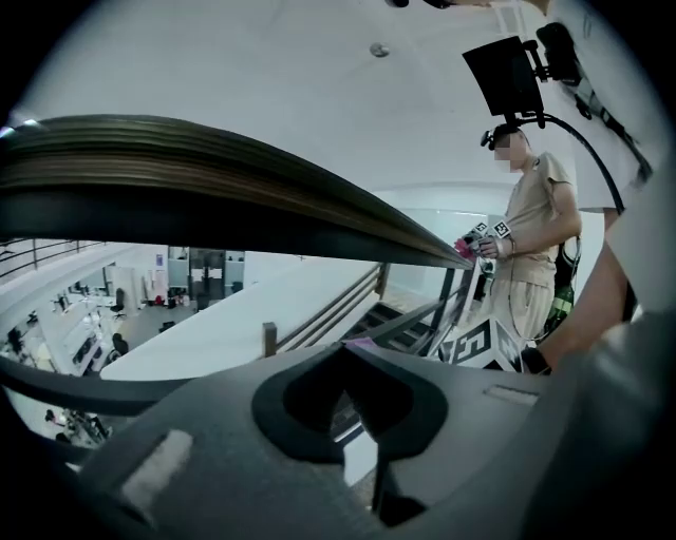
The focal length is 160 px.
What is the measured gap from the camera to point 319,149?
369.6 centimetres

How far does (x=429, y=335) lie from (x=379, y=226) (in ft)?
2.448

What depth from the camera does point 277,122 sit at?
9.035 feet

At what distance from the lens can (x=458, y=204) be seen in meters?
3.218

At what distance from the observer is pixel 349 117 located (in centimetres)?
258.8

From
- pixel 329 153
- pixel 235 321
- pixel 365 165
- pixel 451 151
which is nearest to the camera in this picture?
pixel 235 321

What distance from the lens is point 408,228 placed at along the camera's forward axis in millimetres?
212

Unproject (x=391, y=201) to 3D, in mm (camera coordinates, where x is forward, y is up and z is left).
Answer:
(4271, 1810, -1462)

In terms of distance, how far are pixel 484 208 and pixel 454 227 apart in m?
0.841

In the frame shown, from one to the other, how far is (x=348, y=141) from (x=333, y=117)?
809 millimetres

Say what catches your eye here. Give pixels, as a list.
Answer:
- handrail (211, 200)

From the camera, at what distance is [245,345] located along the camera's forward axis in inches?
60.75

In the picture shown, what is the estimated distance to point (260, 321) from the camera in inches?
64.07

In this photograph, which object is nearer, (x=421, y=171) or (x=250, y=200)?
(x=250, y=200)

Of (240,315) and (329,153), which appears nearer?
(240,315)

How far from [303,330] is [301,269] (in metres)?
0.806

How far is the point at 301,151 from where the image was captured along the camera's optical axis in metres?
3.844

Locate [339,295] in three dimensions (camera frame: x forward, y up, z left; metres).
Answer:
(2.251, -0.441, 0.008)
